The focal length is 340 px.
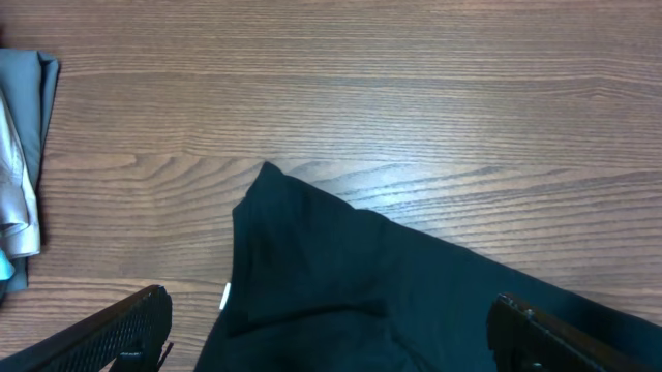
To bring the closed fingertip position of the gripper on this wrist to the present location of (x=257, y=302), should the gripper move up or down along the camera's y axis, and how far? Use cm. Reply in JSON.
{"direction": "down", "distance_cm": 7.5}

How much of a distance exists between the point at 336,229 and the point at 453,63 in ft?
0.715

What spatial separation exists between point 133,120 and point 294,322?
26.0 centimetres

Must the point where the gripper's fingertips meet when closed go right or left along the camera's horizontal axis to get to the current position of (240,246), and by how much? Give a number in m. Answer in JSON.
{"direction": "left", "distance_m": 0.088}

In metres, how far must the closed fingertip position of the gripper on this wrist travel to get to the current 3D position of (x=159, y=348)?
0.048

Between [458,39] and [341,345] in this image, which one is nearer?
[341,345]

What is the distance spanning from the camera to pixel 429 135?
1.143 ft

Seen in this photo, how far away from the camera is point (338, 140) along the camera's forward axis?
0.345m

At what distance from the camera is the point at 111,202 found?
330 millimetres

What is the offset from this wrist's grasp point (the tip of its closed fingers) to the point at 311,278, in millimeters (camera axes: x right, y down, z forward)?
(-19, 54, 227)

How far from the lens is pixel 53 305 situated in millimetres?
316

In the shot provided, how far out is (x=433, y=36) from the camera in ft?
1.191

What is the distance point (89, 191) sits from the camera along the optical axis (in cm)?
33.1

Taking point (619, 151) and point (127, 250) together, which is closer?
point (127, 250)

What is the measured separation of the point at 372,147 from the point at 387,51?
4.23 inches

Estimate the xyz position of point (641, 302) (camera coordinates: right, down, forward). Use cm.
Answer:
(30.9, 11.5, 33.2)

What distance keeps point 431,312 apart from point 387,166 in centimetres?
14.8

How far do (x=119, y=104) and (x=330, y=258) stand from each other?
26.7 cm

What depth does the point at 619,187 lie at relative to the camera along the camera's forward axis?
34.7 cm

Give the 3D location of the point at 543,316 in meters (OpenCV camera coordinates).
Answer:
(0.048, 0.030, 0.076)

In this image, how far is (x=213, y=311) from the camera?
320mm

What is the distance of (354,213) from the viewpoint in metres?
0.329

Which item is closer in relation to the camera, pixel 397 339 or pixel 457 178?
pixel 397 339

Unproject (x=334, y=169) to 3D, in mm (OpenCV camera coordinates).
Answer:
(2, -17, 341)

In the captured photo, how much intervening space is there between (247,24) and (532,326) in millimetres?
376
